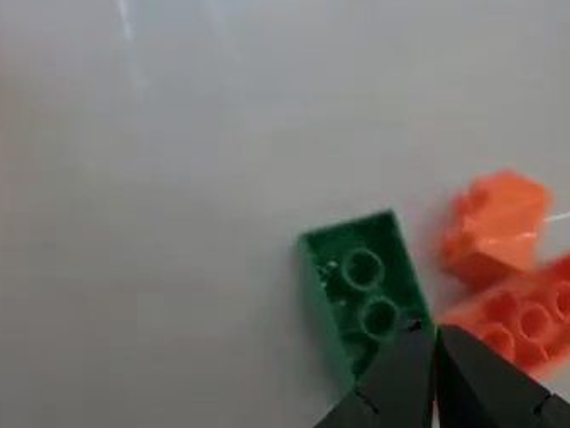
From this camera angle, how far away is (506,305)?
0.17 meters

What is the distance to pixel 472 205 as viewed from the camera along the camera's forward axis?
0.18 m

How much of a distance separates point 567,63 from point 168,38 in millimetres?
162

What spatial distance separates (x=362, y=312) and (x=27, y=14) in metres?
0.15

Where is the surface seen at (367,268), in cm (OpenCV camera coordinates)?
(2.7, 1.8, 17.7)

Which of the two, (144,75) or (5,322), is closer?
(5,322)

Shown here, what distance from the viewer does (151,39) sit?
20.3 cm

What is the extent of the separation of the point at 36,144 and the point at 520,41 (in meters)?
0.19

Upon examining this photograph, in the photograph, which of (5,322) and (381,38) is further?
(381,38)

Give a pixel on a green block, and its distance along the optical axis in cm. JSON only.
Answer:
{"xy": [366, 286], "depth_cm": 17.2}

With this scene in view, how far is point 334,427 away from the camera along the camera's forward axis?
63 mm

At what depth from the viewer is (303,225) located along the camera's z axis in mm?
189

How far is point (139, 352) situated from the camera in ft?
0.56

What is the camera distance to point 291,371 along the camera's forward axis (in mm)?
175

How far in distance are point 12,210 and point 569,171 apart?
198 mm

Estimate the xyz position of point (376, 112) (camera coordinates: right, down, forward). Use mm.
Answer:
(35, -38, 206)

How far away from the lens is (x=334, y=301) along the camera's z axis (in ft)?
0.57

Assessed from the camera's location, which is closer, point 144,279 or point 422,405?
point 422,405
